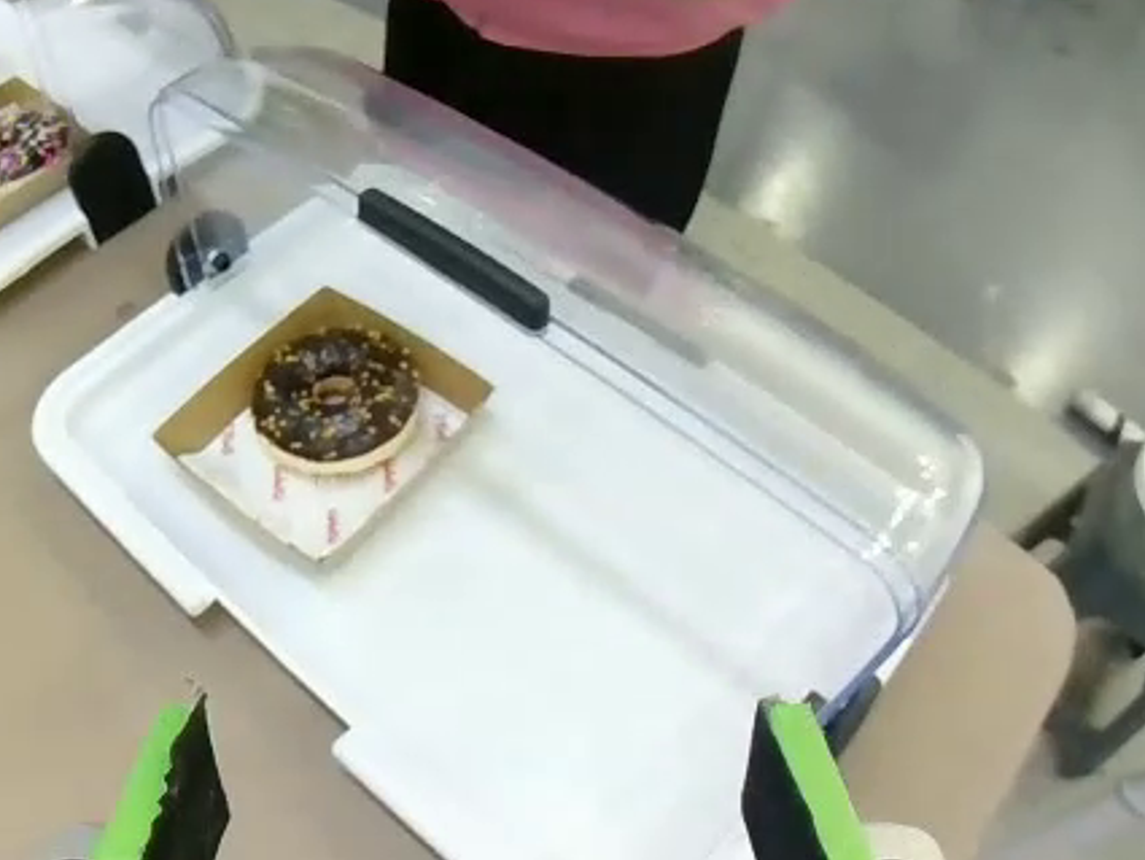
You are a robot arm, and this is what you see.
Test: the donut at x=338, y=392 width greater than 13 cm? no
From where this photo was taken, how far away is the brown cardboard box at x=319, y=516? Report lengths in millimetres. 513
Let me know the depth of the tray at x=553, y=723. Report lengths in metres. 0.452
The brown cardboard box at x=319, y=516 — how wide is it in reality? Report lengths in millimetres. 139
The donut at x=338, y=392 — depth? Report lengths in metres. 0.535
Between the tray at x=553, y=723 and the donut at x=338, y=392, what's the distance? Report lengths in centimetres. 21.4
